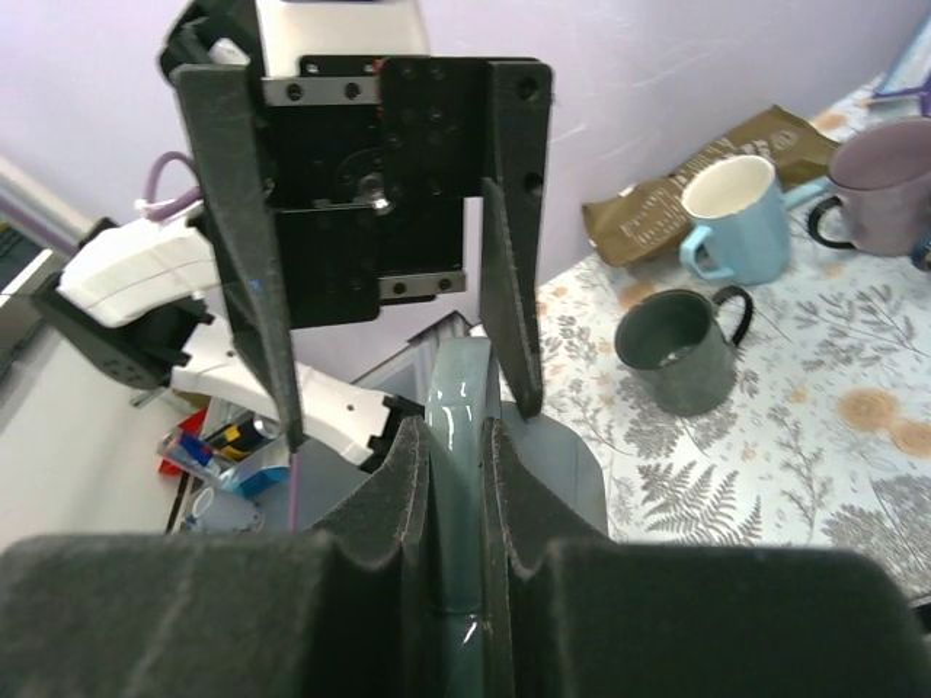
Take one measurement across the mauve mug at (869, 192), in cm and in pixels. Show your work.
True size ≈ 10.8 cm
Endpoints: (869, 130), (869, 252)
Apparent size = 252 - 130 = 122 px
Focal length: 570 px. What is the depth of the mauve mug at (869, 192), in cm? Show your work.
Depth = focal length · true size / apparent size = 570 · 10.8 / 122 = 50.5 cm
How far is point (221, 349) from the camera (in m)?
0.506
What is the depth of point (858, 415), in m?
0.452
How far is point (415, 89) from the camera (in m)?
0.199
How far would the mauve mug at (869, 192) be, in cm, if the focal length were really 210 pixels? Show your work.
Depth = focal length · true size / apparent size = 210 · 10.8 / 122 = 18.6 cm
